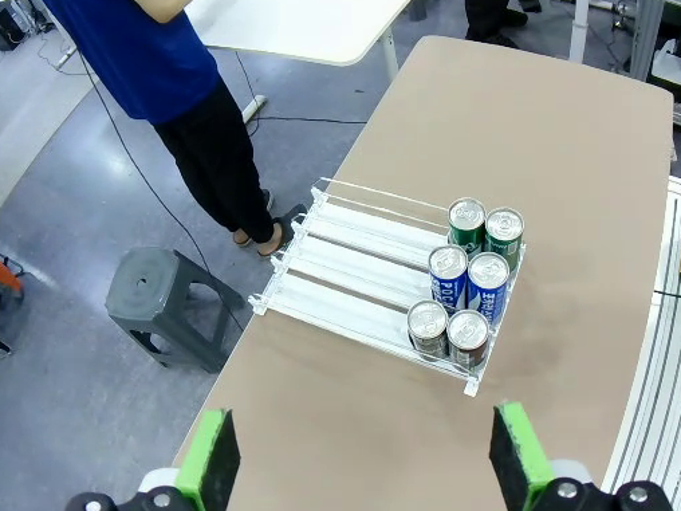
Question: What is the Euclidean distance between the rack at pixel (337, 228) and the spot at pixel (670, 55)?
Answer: 188 cm.

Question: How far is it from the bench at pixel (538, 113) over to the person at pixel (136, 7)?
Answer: 90 cm.

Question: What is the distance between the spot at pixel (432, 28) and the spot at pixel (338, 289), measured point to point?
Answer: 218 cm.

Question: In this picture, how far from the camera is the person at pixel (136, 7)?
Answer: 93 cm.

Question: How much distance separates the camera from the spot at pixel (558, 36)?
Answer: 226 cm.

